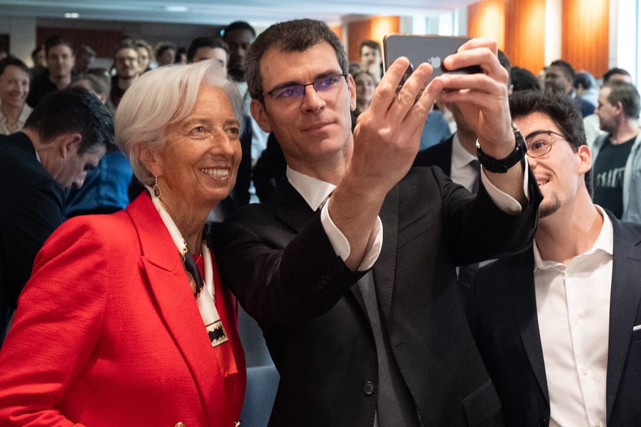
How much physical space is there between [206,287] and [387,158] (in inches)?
19.8

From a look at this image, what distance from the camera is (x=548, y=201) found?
75.1 inches

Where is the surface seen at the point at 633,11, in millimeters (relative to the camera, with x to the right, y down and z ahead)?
(3585, -2309, 11167)

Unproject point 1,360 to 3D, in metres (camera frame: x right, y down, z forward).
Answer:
(-0.50, 0.23, 1.52)

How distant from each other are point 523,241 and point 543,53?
37.9ft

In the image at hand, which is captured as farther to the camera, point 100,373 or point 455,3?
point 455,3

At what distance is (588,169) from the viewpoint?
6.63 ft

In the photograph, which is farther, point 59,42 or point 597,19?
point 597,19

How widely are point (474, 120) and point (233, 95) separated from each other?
44 cm

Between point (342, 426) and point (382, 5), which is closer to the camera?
point (342, 426)

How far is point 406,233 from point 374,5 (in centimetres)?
1406

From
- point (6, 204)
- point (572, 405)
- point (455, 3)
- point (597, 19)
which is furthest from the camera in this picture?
point (455, 3)

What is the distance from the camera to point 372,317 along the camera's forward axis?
1.65 m

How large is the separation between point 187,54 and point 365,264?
543 cm

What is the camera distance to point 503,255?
71.1 inches

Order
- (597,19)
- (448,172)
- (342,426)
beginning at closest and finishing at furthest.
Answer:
(342,426)
(448,172)
(597,19)

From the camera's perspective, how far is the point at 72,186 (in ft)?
12.4

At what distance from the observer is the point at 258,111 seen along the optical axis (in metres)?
1.83

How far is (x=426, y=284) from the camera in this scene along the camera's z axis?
5.50 feet

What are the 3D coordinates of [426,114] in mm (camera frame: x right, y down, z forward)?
(147, -138, 1354)

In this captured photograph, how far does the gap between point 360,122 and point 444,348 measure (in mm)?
517

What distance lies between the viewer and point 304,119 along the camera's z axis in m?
1.72

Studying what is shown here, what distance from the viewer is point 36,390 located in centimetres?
148
